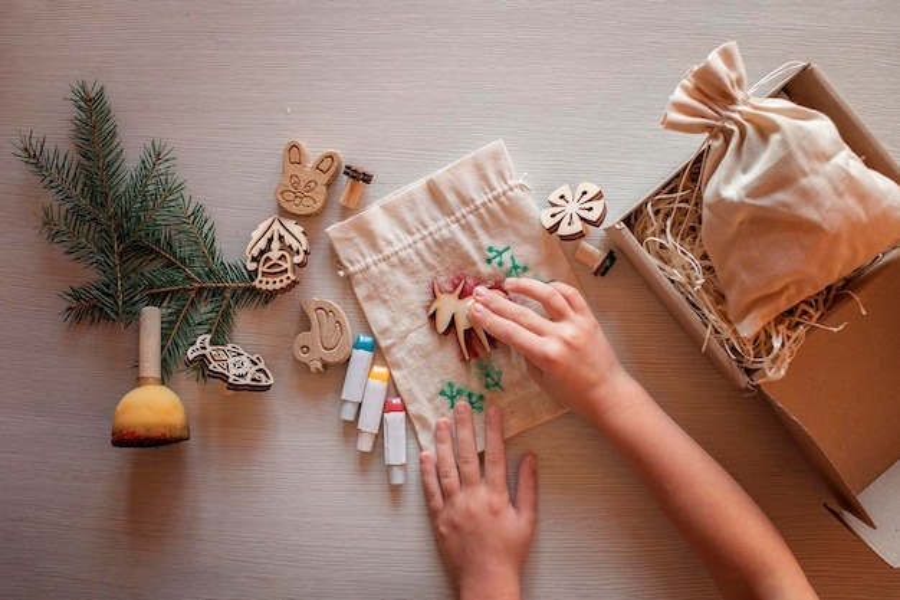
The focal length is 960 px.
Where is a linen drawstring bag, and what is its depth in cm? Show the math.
Position in the image: (450, 262)
Opposite edges: (444, 170), (479, 449)
Span in the image = √((479 − 444)² + (449 − 170)²) = 281 px
Physical span ≈ 20.9 cm
Depth = focal length × physical span / span in the image = 960 × 20.9 / 281 = 71.4 cm
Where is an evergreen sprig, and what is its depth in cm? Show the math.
Position in the image: (134, 235)
Opposite edges: (30, 134), (217, 341)
Span in the image = √((217 − 30)² + (341 − 134)²) = 279 px
Physical span ≈ 20.7 cm
Depth = focal length × physical span / span in the image = 960 × 20.7 / 279 = 71.2 cm
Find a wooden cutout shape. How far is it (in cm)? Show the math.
Position in the image: (232, 364)
Opposite edges: (190, 347), (272, 383)
Span in the image = √((272 − 190)² + (383 − 347)²) = 90 px
Physical span ≈ 6.4 cm
Depth = focal length × physical span / span in the image = 960 × 6.4 / 90 = 68.3 cm
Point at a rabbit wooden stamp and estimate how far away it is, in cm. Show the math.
Position in the image: (305, 179)
Opposite edges: (292, 212), (328, 150)
Span in the image = √((328 − 292)² + (212 − 150)²) = 72 px
Physical span ≈ 5.3 cm
Depth = focal length × physical span / span in the image = 960 × 5.3 / 72 = 70.7 cm
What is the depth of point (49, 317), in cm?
73.3
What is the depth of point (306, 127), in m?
0.73
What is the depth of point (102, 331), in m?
0.73
